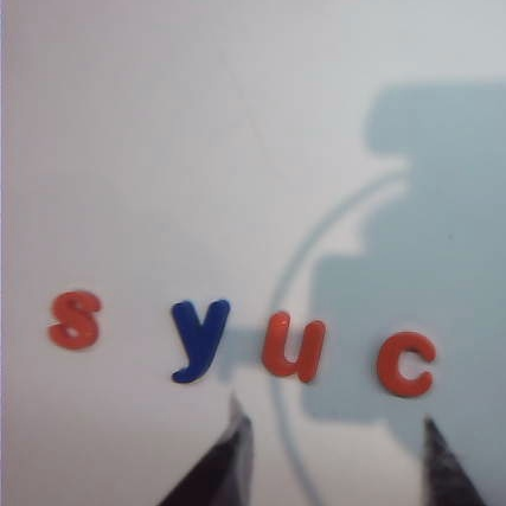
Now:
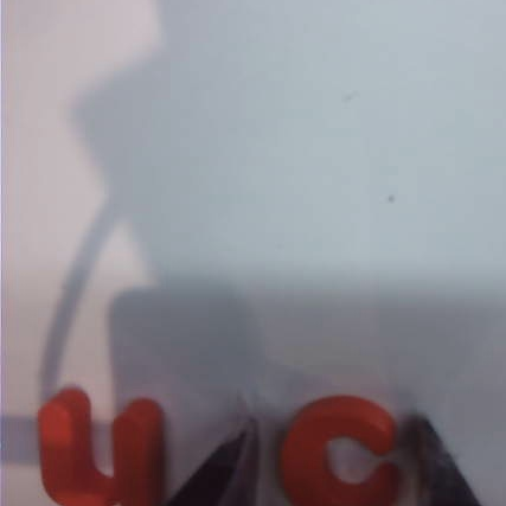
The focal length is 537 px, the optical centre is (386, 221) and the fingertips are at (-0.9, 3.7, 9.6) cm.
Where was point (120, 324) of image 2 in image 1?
[319, 275]
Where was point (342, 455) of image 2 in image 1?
[407, 362]
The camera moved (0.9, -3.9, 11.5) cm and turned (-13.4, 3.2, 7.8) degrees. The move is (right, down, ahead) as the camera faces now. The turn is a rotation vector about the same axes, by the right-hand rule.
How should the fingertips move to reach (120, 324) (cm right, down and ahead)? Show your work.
In image 1: (319, 275)
Lens distortion: small
Corrected for the turn = (319, 275) rotated by (13.4, -3.2, -7.8) degrees = (288, 160)
Shift in x = 288 − 120 = 168 px
Pixels from centre = 288 − 386 = -98 px
Depth = (focal length × move right − pixels from centre × move ahead) ÷ shift = (537 × 0.9 − (-98) × 11.5) ÷ 168 = (483.3 − (-1127)) ÷ 168 = 1610.3 ÷ 168 = 9.6 cm
Right of the camera = (x − centre x) × depth ÷ focal length = (120 − 386) × 9.6 ÷ 537 = -4.8 cm
Down from the camera = (y − centre y) × depth ÷ focal length = (324 − 221) × 9.6 ÷ 537 = 1.8 cm
From the fingertips = (right, down, depth) − fingertips = (-4.8, 1.8, 9.6) − (-0.9, 3.7, 9.6) = (-3.9, -1.9, 0.0) cm
Between the fingers? maybe
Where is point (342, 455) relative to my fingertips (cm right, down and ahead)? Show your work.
In image 1: (407, 362)
Lens distortion: small
Corrected for the turn = (407, 362) rotated by (13.4, -3.2, -7.8) degrees = (387, 232)
Shift in y = 232 − 455 = -223 px
Pixels from centre = 232 − 221 = 11 px
Depth = (focal length × move down − pixels from centre × move ahead) ÷ shift = (537 × (-3.9) − 11 × 11.5) ÷ (-223) = (-2094.3 − 126.5) ÷ (-223) = -2220.8 ÷ (-223) = 10.0 cm
Right of the camera = (x − centre x) × depth ÷ focal length = (342 − 386) × 10.0 ÷ 537 = -0.8 cm
Down from the camera = (y − centre y) × depth ÷ focal length = (455 − 221) × 10.0 ÷ 537 = 4.4 cm
From the fingertips = (right, down, depth) − fingertips = (-0.8, 4.4, 10.0) − (-0.9, 3.7, 9.6) = (0.1, 0.7, 0.4) cm
Between the fingers? yes
